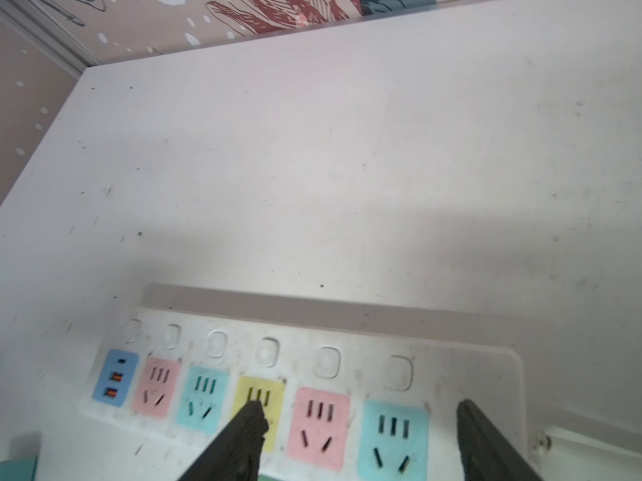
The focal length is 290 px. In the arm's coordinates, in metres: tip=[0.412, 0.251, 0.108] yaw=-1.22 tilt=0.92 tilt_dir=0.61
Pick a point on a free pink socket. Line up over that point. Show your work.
Free pink socket: pixel (316, 440)
Spot straight below the gripper: (396, 402)
Offset right in the image ≈ -0.045 m
Offset up in the image ≈ -0.016 m
Image right, in the arm's axes = (cos(yaw), sin(yaw)) = (cos(-1.22), sin(-1.22)) = (0.344, -0.939)
Image up, in the arm's axes = (-sin(yaw), cos(yaw)) = (0.939, 0.344)
Move = offset right × image right + offset up × image up = -0.045 × (0.344, -0.939) + (-0.016) × (0.939, 0.344) = (-0.031, 0.037) m
New position = tip + move = (0.412, 0.251) + (-0.031, 0.037) = (0.381, 0.288) m
Distance to move = √((-0.031)² + 0.037²) = 0.048 m
Already lined up (within 0.02 m)? 0.048 ≥ 0.02, so no
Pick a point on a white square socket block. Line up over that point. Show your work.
White square socket block: pixel (416, 373)
Spot straight below the gripper: (396, 402)
Offset right in the image ≈ 0.011 m
Offset up in the image ≈ 0.014 m
Image right, in the arm's axes = (cos(yaw), sin(yaw)) = (cos(-1.22), sin(-1.22)) = (0.344, -0.939)
Image up, in the arm's axes = (-sin(yaw), cos(yaw)) = (0.939, 0.344)
Move = offset right × image right + offset up × image up = 0.011 × (0.344, -0.939) + 0.014 × (0.939, 0.344) = (0.017, -0.006) m
New position = tip + move = (0.412, 0.251) + (0.017, -0.006) = (0.429, 0.245) m
Distance to move = √(0.017² + (-0.006)²) = 0.018 m
Already lined up (within 0.02 m)? 0.018 < 0.02, so yes
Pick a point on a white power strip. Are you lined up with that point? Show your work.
White power strip: pixel (351, 392)
Spot straight below the gripper: (396, 402)
Offset right in the image ≈ -0.026 m
Offset up in the image ≈ 0.005 m
Image right, in the arm's axes = (cos(yaw), sin(yaw)) = (cos(-1.22), sin(-1.22)) = (0.344, -0.939)
Image up, in the arm's axes = (-sin(yaw), cos(yaw)) = (0.939, 0.344)
Move = offset right × image right + offset up × image up = -0.026 × (0.344, -0.939) + 0.005 × (0.939, 0.344) = (-0.004, 0.026) m
New position = tip + move = (0.412, 0.251) + (-0.004, 0.026) = (0.408, 0.277) m
Distance to move = √((-0.004)² + 0.026²) = 0.026 m
Lined up (within 0.02 m)? 0.026 ≥ 0.02, so no
